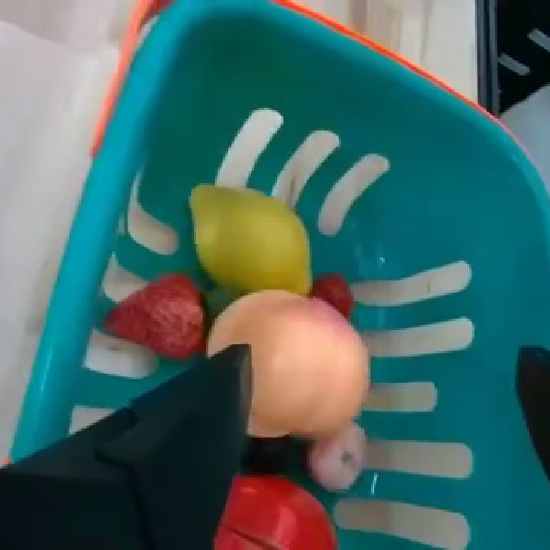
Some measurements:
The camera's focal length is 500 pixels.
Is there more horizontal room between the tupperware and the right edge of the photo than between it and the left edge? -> No
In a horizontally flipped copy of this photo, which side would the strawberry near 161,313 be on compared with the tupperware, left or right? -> Right
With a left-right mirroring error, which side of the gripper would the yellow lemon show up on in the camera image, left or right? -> Right
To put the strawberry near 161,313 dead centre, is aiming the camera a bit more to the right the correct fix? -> No
